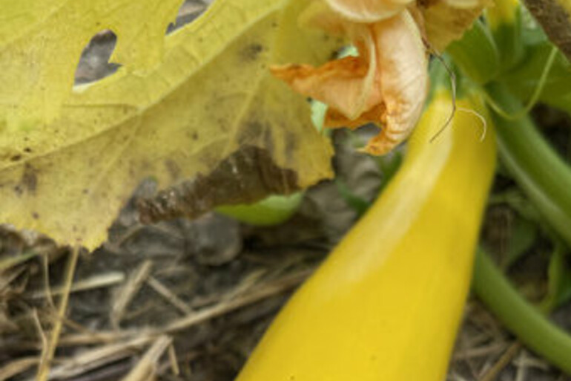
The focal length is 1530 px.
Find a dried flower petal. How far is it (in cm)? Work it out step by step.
Position in the image: (371, 80)
Endpoints: (306, 95), (426, 61)
Size in pixels = √((426 − 306)² + (95 − 61)²) = 125 px
Real size ≈ 3.3 cm
Depth = focal length × real size / size in pixels = 1530 × 3.3 / 125 = 40.4 cm
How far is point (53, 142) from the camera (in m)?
0.513
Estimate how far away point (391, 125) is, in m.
0.410
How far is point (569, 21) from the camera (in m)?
0.431
